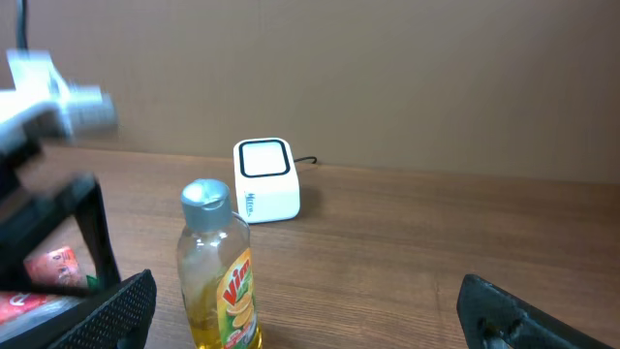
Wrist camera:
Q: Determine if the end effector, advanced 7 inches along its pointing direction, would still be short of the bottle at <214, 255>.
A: no
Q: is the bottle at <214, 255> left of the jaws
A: yes
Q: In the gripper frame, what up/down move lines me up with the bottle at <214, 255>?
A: down 2.5 inches
